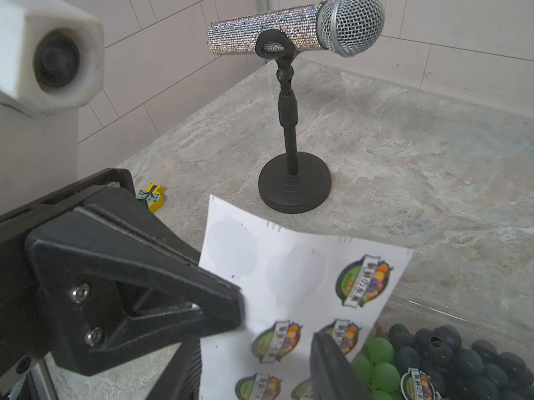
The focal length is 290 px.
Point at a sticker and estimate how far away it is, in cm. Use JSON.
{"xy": [274, 344], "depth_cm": 11.3}
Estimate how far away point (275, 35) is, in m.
0.297
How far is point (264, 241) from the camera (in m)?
0.103
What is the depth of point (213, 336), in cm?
11.7
